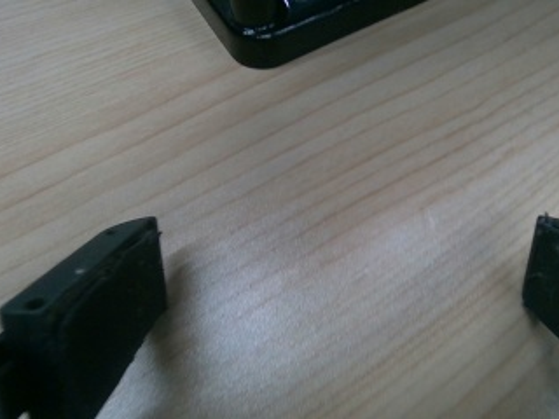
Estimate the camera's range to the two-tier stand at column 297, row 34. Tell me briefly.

Roughly 12.4 cm.

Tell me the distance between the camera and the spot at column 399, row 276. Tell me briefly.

About 9.7 cm.

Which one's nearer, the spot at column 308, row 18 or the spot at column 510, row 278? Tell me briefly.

Should be the spot at column 510, row 278.

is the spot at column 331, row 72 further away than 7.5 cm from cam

yep

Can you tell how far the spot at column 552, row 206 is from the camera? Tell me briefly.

Estimated at 10.2 cm.

